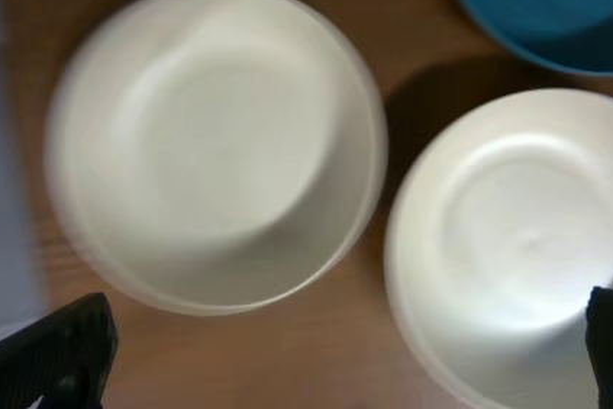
<question>Is the white bowl seen at <216, 161> still farther away than 30 cm along the line the tool tip is pointing?
a. Yes b. No</question>
<answer>b. No</answer>
<question>The white bowl seen at <216, 161> sits on which side of the fingers, left or right?
a. left b. right</question>
<answer>a. left</answer>
